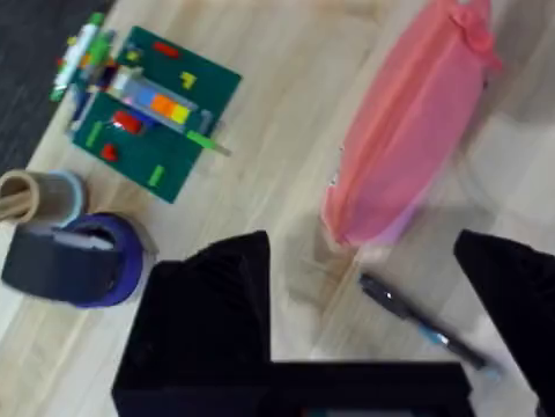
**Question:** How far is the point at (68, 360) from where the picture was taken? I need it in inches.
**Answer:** 18.9

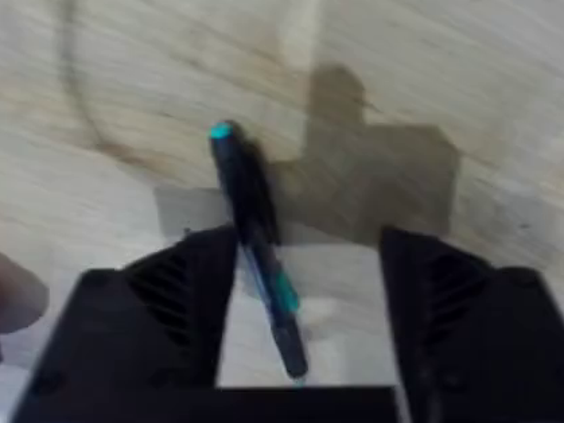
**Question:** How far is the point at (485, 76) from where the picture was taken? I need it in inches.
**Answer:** 6.6

